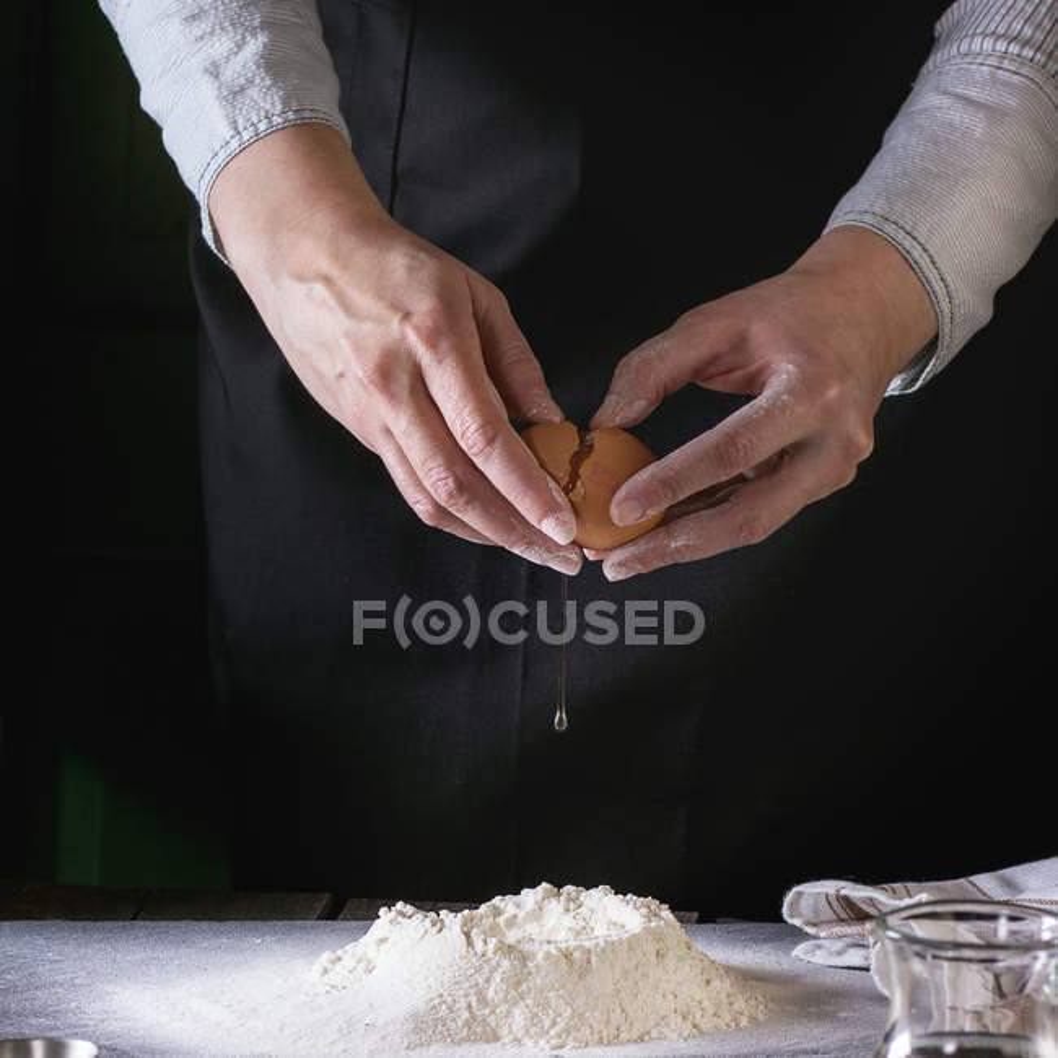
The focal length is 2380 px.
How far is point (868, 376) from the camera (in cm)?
86.5
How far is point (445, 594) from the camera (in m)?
1.081
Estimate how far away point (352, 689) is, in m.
1.104
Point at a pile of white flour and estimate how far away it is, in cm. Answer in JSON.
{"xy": [536, 975], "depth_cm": 81.3}
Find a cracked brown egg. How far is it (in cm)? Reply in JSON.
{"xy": [591, 476], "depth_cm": 85.0}
